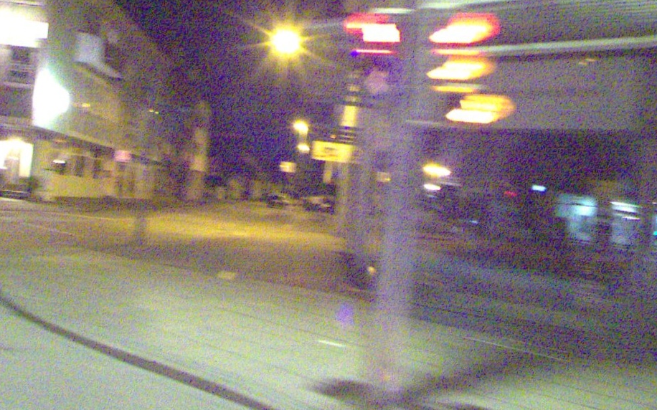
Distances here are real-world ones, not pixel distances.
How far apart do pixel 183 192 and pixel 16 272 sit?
2301 inches

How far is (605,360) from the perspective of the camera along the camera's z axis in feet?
25.9

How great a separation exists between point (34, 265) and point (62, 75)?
22725mm

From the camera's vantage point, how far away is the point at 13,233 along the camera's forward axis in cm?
1741

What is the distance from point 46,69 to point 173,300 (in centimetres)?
2368

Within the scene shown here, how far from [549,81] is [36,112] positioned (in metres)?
25.3

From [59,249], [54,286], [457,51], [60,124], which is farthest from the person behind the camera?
[60,124]

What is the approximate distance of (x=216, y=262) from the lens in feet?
47.9

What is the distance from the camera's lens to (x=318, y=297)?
10.8 m

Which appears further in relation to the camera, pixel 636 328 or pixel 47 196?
pixel 47 196

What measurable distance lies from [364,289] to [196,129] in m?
61.8

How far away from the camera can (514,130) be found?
886 centimetres

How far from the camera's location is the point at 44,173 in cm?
3235

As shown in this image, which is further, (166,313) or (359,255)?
(359,255)

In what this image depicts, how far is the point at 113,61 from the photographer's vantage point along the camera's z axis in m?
33.8

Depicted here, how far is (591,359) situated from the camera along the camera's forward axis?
25.9 feet

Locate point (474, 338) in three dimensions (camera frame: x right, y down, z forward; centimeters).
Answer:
(177, 156, 854)

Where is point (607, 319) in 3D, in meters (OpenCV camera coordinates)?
(3.25, 1.28, 8.22)

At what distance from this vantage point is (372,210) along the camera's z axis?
15.2 m

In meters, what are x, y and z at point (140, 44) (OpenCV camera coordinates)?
(-11.74, -9.69, 44.47)

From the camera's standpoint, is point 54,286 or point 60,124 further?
point 60,124

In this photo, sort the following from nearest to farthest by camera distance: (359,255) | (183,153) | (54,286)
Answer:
(54,286)
(359,255)
(183,153)

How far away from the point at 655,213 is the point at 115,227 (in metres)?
18.6
